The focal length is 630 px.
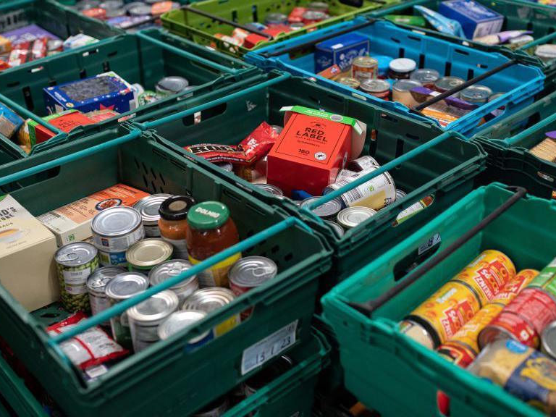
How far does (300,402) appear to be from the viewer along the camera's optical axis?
209 cm

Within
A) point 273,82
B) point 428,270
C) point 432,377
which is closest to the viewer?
point 432,377

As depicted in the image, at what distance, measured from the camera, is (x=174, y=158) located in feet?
7.66

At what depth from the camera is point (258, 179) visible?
2.73 metres

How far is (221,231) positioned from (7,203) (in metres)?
0.78

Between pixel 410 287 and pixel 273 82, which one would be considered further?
pixel 273 82

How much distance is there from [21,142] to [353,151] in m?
1.51

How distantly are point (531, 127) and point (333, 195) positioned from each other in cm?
113

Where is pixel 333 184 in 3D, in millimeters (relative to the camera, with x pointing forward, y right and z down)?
(2382, 211, -89)

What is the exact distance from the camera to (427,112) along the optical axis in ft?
9.56

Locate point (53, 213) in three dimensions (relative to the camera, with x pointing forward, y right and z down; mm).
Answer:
(2416, -842, 20)

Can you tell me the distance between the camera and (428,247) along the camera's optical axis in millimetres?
2078

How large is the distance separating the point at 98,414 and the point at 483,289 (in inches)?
44.4

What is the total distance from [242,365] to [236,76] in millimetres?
1608

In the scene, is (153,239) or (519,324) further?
(153,239)

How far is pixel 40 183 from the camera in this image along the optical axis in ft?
7.89

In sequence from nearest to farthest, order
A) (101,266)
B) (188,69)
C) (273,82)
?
1. (101,266)
2. (273,82)
3. (188,69)

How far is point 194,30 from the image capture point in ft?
11.8

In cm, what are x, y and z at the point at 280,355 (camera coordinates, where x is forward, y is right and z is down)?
(196, 1, 46)

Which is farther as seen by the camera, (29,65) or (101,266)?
(29,65)

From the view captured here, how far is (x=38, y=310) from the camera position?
7.08 ft

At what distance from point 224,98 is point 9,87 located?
1.25m

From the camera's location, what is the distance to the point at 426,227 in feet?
6.04
